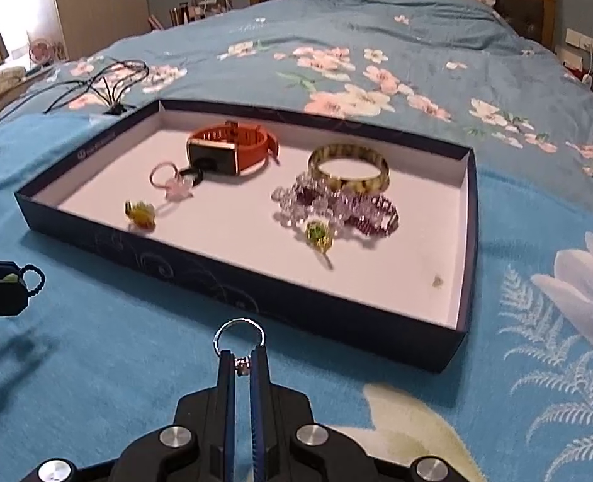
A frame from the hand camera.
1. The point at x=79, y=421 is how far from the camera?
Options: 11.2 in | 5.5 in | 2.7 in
5.5 in
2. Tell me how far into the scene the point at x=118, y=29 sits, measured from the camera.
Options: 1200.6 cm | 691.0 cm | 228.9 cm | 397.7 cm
228.9 cm
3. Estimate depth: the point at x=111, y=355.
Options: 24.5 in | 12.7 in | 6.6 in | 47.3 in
6.6 in
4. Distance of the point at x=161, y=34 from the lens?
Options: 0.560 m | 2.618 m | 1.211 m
1.211 m
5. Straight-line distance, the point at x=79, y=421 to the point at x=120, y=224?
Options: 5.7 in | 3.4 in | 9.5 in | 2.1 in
5.7 in
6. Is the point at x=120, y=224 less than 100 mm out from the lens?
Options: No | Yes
No
